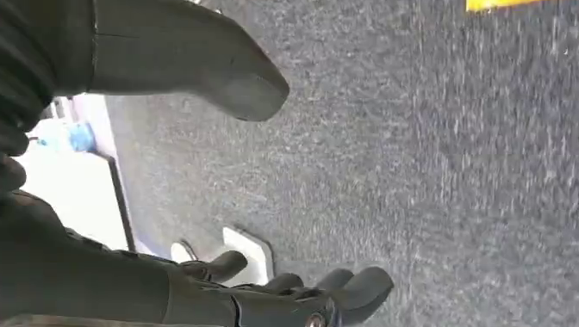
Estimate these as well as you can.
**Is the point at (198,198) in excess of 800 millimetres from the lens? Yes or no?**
yes

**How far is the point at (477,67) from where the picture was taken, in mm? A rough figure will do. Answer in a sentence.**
From the viewpoint of this photo, the point at (477,67) is 547 millimetres away.

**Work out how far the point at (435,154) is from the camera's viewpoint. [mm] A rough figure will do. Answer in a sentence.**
The camera is separated from the point at (435,154) by 631 millimetres.

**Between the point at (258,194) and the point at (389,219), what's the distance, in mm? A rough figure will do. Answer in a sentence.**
distance from the point at (258,194) to the point at (389,219) is roughly 451 millimetres

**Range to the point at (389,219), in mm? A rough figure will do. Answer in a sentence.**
By my estimate, the point at (389,219) is 742 millimetres from the camera.

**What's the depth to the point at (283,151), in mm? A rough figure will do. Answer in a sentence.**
The point at (283,151) has a depth from the camera of 951 millimetres.

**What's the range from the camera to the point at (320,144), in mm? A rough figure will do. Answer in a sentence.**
The range from the camera to the point at (320,144) is 844 millimetres.

